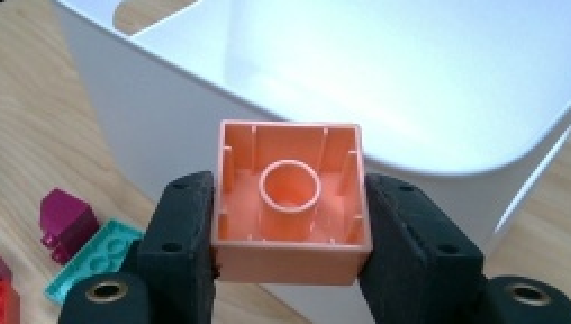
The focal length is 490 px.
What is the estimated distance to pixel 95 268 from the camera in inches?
11.27

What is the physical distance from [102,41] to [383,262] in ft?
0.603

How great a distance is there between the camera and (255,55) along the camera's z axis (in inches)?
16.19

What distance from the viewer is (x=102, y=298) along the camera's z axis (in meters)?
0.067

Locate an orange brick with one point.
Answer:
(291, 199)

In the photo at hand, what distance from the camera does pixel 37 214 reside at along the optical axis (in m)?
0.329

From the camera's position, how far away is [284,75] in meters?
0.412

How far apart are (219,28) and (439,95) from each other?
172mm

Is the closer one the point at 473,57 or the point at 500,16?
the point at 500,16

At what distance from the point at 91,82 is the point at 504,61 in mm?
235

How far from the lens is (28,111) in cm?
41.7

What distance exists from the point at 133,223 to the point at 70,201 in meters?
0.045

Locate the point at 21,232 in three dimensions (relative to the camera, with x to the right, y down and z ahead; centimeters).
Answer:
(-18.1, 4.8, 31.8)

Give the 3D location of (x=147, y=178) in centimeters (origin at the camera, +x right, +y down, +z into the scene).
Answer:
(-8.8, 1.1, 30.3)

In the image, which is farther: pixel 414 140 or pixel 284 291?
pixel 414 140

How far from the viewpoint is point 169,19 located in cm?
34.6

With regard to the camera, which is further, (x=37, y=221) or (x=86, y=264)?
(x=37, y=221)

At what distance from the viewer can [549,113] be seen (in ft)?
0.924
